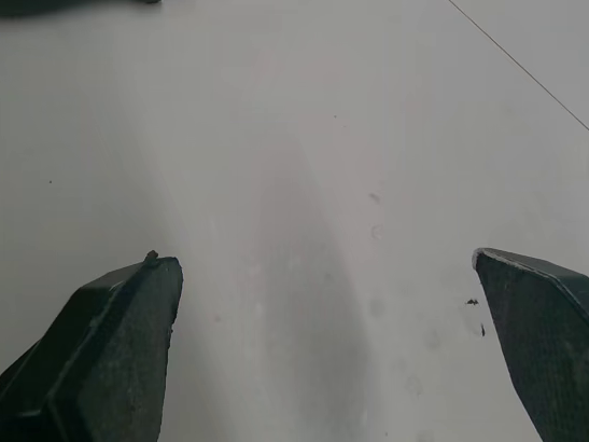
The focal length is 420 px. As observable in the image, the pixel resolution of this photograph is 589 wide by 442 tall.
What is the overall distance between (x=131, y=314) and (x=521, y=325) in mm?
70

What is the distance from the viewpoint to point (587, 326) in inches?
2.44

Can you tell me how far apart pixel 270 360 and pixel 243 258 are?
0.109 ft

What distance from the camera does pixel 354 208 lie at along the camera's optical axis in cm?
15.4

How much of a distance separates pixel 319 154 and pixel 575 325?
0.350ft

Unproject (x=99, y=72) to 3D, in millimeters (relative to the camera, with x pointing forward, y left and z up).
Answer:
(144, 66, 50)

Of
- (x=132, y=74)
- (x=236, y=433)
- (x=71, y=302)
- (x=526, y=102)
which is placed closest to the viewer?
(x=71, y=302)

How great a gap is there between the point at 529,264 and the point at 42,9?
0.550 feet

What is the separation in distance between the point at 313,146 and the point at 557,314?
0.345 feet

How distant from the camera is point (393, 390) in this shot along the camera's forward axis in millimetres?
136

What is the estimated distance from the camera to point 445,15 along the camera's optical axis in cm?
19.6

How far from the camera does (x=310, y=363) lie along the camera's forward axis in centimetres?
13.3

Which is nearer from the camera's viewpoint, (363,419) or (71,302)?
(71,302)

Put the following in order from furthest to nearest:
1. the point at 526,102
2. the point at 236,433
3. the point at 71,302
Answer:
the point at 526,102, the point at 236,433, the point at 71,302

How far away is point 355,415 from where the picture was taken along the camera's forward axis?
0.432 feet

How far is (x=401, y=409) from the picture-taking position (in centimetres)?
13.5

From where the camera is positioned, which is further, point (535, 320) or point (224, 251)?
point (224, 251)

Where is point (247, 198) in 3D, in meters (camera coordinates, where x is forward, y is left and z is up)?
(0.145, 0.016, 0.007)

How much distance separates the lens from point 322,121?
6.36 inches

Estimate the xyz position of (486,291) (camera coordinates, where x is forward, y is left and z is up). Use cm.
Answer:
(9.3, -4.2, -1.6)

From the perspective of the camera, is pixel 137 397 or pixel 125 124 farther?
pixel 125 124

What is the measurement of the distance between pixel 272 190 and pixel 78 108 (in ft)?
0.226

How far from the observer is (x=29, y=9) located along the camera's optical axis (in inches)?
5.67
